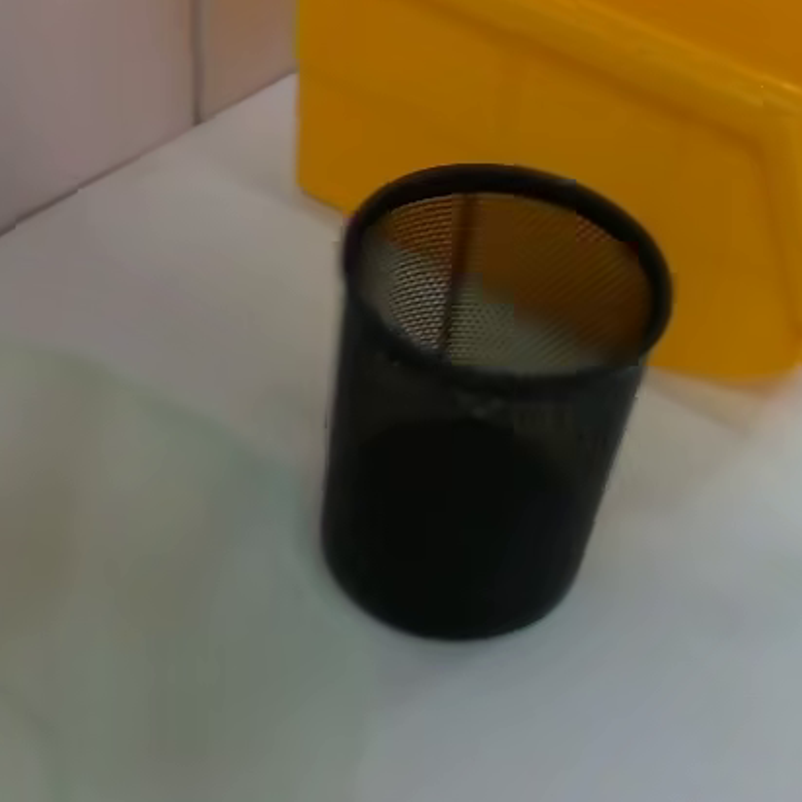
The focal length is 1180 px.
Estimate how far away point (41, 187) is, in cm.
43.4
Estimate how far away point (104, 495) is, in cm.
33.7
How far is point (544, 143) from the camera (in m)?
0.384
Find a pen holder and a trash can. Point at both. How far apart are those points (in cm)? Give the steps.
Pen holder: at (477, 433), depth ≈ 27.8 cm
Trash can: at (466, 520), depth ≈ 29.9 cm
Offset in the image plane ≈ 2.4 cm
Depth offset = 29.9 − 27.8 = 2.1 cm
Distance = √(offset in the image plane² + depth offset²) = √(2.4² + 2.1²) = 3.2 cm
